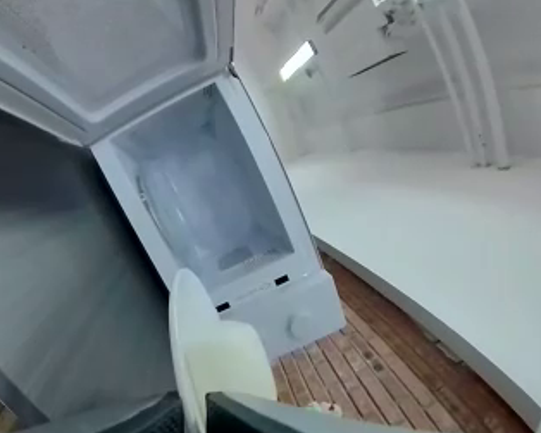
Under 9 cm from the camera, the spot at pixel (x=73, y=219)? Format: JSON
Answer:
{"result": false}
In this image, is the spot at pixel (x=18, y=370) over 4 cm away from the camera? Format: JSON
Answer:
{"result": true}
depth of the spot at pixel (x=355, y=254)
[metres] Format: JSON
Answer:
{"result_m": 1.424}
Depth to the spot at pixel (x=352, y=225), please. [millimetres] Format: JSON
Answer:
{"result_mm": 1781}
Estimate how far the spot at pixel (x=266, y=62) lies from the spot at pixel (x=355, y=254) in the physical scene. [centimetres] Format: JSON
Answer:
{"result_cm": 445.9}
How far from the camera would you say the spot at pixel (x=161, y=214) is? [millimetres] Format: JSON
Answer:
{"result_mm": 447}
